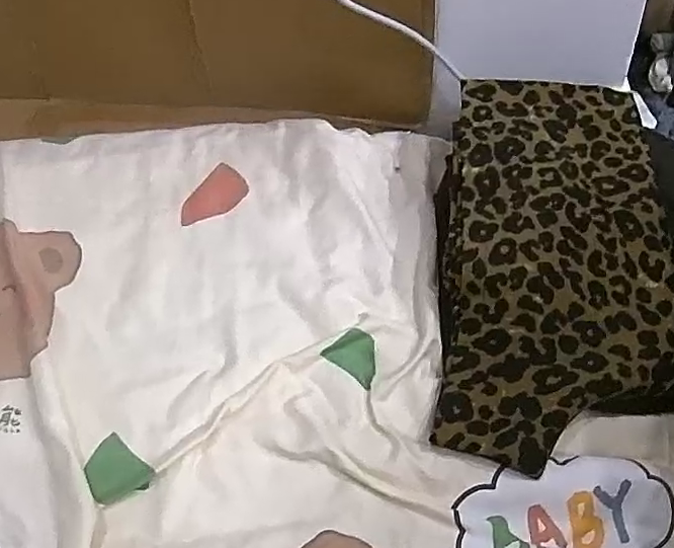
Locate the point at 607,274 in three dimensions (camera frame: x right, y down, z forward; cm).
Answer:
(22.6, -0.8, 60.2)

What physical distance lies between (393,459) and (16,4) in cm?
62.6

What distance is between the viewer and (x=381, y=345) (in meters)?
0.63

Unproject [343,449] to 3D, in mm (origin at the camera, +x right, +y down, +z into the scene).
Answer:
(6, 133, 571)

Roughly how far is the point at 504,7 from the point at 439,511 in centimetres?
45.9

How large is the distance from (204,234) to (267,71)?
20.3cm

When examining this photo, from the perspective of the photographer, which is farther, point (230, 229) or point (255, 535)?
point (230, 229)

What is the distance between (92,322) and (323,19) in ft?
1.21

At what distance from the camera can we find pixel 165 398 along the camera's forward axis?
0.60 meters

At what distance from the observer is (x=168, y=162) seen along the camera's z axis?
0.76m

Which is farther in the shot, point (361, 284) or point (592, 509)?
point (361, 284)

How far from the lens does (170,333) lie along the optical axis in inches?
25.11

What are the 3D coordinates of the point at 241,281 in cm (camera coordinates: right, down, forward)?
(-8.5, 0.6, 67.1)

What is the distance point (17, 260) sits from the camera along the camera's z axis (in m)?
0.68

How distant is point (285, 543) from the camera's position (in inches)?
20.65

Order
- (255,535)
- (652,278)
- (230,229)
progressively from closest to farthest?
(255,535)
(652,278)
(230,229)

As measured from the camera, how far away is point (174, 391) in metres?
0.60

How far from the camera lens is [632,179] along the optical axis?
0.66 m

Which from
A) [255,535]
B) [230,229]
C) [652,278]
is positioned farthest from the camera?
[230,229]

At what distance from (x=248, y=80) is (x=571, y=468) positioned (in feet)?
1.67

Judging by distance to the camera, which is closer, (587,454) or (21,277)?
(587,454)

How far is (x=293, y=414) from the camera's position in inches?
23.24

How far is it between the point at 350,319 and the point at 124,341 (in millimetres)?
195
